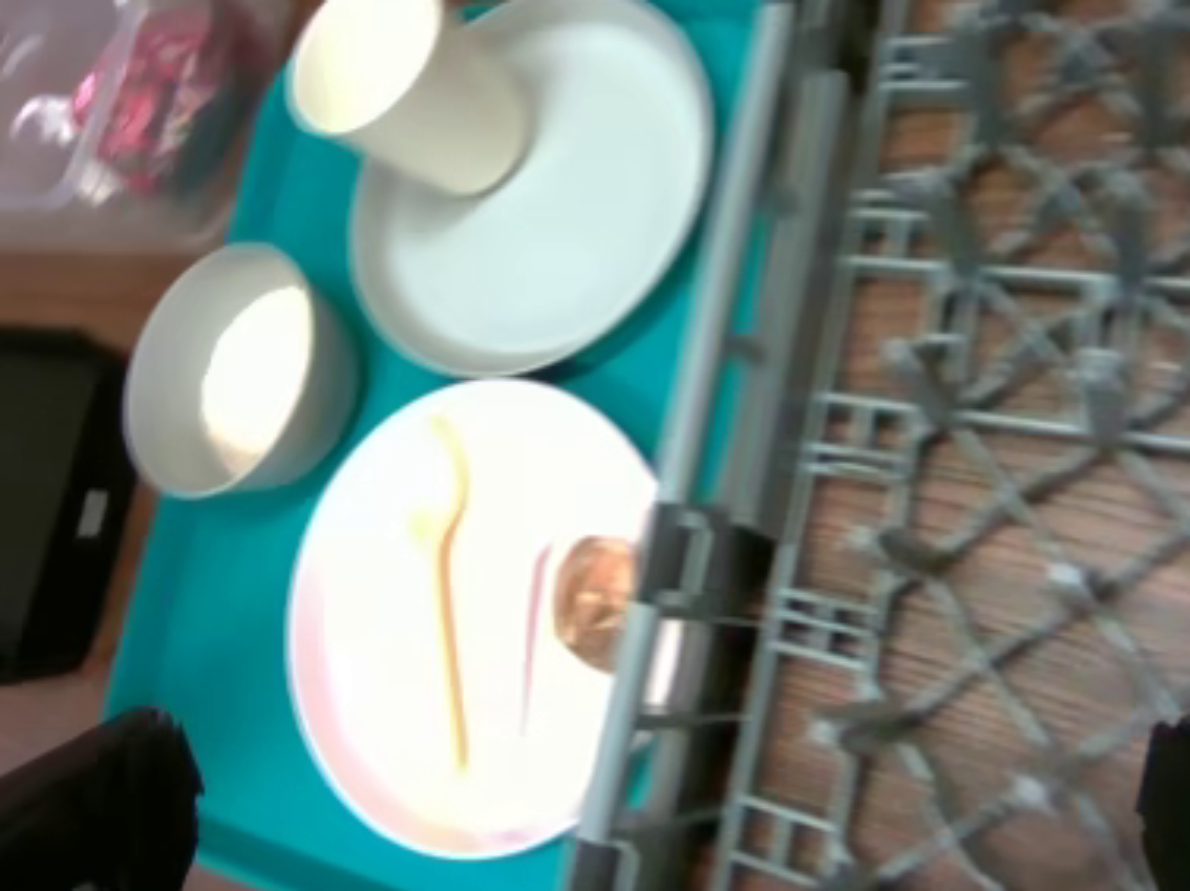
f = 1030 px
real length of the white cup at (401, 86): 10.0 cm
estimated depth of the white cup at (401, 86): 41.6 cm
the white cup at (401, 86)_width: 6.7 cm
